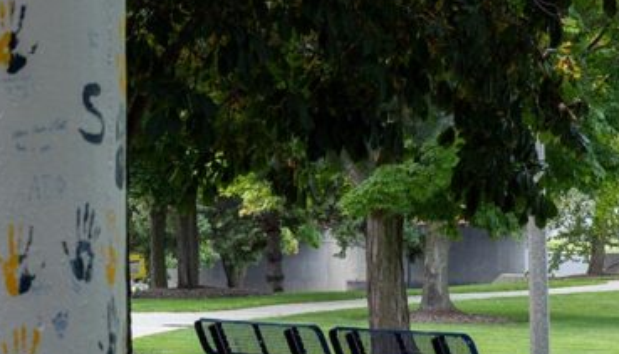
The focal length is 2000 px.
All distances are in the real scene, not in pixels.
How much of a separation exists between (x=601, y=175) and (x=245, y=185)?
15379 mm

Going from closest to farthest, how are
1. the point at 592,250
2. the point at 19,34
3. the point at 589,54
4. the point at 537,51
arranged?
the point at 19,34 < the point at 537,51 < the point at 589,54 < the point at 592,250

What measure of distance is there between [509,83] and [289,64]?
6.99ft

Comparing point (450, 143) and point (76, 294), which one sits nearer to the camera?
point (76, 294)

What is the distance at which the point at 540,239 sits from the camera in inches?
883

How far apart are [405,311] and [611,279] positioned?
2997 centimetres

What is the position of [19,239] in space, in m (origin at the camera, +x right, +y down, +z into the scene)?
(-0.38, 0.08, 2.60)

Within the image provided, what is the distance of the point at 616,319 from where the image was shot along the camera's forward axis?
41017 millimetres

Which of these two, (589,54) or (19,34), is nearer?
(19,34)

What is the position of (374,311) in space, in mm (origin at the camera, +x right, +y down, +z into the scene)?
(928, 1903, 28424)

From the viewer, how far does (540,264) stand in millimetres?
22223

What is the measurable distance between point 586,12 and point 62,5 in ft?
60.3

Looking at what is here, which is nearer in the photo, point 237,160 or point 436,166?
point 237,160

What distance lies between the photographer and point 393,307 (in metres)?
28.3

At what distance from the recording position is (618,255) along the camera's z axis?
216ft

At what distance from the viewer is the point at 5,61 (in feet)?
8.48

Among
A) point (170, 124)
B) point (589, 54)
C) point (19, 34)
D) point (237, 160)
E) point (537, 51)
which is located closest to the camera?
point (19, 34)

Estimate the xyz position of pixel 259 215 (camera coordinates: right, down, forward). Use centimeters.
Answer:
(-131, 101, 5227)

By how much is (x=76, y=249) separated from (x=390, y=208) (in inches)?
854

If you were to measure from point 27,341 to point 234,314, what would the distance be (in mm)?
38702

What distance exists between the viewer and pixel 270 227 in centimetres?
5262

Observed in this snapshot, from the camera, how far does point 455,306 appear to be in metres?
43.9

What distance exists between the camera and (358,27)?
11931 millimetres
